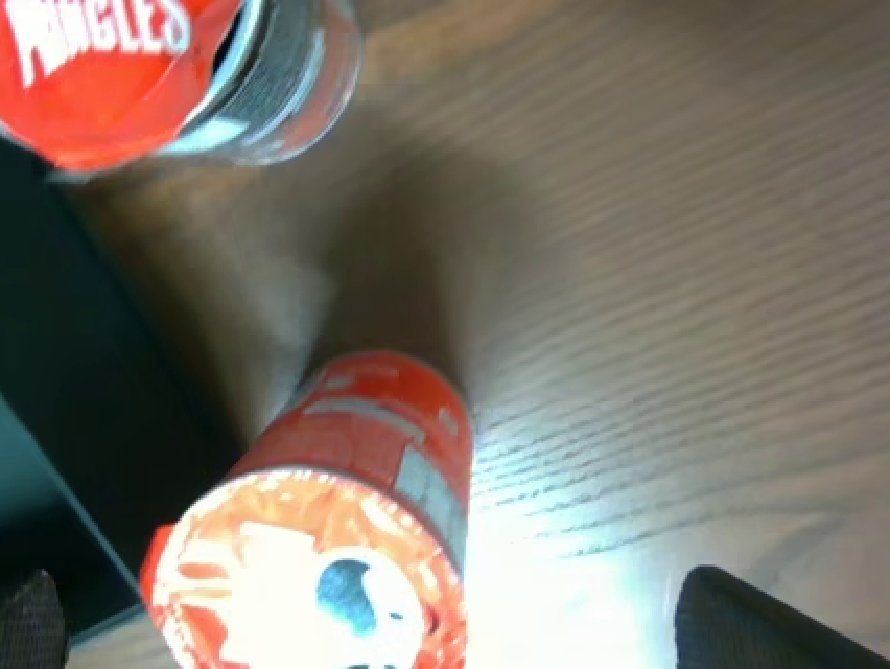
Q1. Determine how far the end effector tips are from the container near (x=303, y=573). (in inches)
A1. Distance is 2.1 inches.

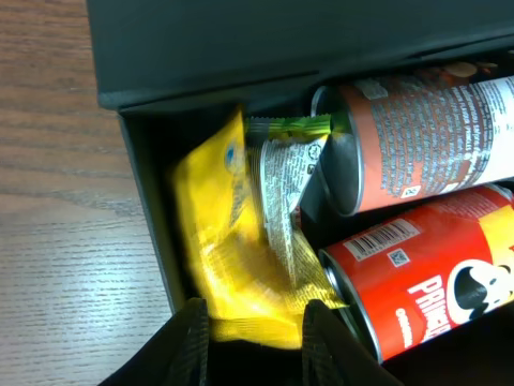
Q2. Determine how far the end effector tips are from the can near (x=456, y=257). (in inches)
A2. Distance is 4.8 inches.

